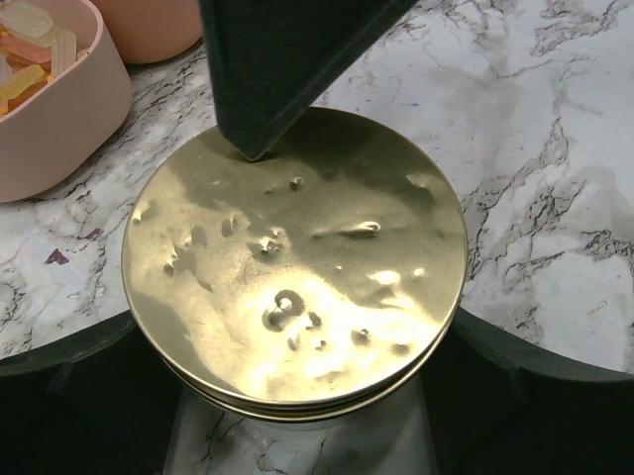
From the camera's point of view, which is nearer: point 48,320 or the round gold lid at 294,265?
The round gold lid at 294,265.
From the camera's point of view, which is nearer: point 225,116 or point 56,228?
Point 225,116.
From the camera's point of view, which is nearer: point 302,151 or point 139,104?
Point 302,151.
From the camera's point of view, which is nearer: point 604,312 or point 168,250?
Point 168,250.
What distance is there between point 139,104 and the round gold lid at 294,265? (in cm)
16.8cm.
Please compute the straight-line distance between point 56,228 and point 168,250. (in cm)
11.3cm.
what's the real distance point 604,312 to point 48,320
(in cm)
21.8cm.
